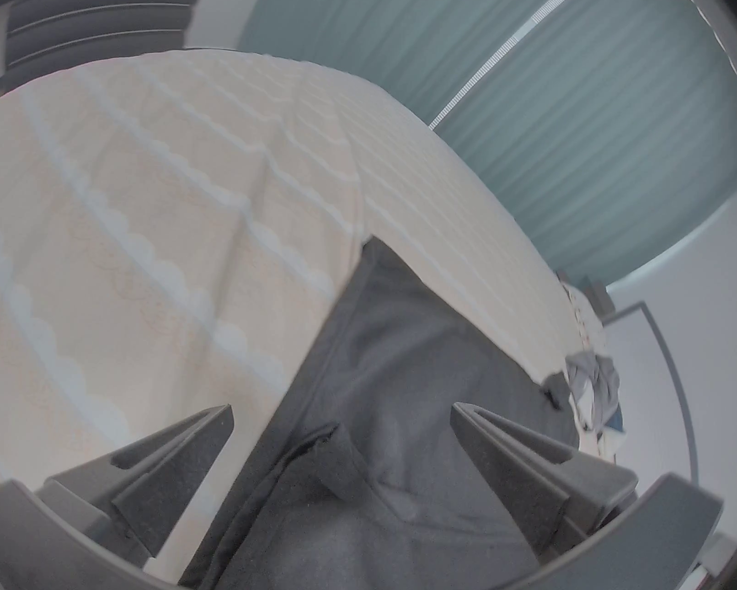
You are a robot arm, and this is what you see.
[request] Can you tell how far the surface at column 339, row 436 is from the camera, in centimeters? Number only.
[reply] 12.6
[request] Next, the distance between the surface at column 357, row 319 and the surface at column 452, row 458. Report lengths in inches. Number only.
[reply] 5.6
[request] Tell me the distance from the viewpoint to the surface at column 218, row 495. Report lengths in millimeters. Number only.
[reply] 81
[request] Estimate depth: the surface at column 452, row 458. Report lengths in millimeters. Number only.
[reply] 171
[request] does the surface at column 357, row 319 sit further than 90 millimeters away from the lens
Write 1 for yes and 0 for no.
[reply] 1
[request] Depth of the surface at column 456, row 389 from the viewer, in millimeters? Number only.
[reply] 209
